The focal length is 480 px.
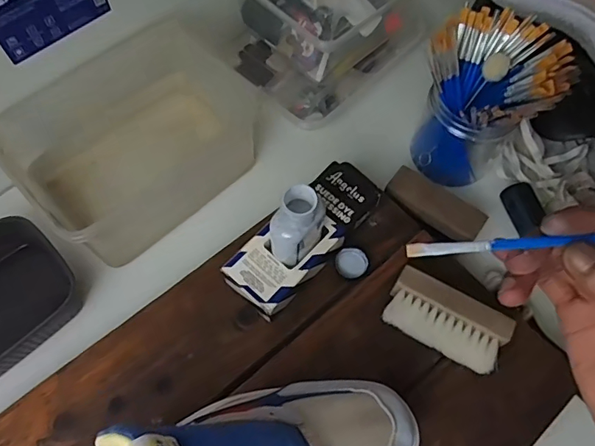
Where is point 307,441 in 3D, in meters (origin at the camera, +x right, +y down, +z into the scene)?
(0.006, 0.125, 0.277)

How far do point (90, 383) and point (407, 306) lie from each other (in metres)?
0.260

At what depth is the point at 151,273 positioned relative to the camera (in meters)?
0.495

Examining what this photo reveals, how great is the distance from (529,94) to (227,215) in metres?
0.311

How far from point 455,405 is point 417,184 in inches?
7.94

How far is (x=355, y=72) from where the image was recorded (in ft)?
1.821

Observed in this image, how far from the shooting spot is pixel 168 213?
0.498 metres

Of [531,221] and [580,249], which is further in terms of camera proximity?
[531,221]

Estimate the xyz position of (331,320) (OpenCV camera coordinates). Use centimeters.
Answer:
(2.9, 8.3, 40.9)

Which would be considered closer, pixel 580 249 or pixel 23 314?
pixel 580 249

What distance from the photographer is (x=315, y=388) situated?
1.057ft

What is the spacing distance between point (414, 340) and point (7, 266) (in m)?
0.367

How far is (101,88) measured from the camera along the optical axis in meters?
0.495

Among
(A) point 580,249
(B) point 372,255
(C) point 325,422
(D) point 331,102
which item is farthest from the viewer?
(D) point 331,102

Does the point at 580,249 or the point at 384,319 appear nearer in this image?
the point at 580,249

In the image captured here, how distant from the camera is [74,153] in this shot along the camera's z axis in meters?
0.486

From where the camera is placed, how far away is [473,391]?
38.0 centimetres

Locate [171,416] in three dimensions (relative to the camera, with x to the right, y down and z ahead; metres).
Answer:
(-0.097, 0.149, 0.372)

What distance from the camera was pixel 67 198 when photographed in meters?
0.477

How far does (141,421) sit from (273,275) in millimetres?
149

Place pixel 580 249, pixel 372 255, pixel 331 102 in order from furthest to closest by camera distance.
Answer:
1. pixel 331 102
2. pixel 372 255
3. pixel 580 249

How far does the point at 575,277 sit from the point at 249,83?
39.7 centimetres

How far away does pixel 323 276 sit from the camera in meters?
0.423
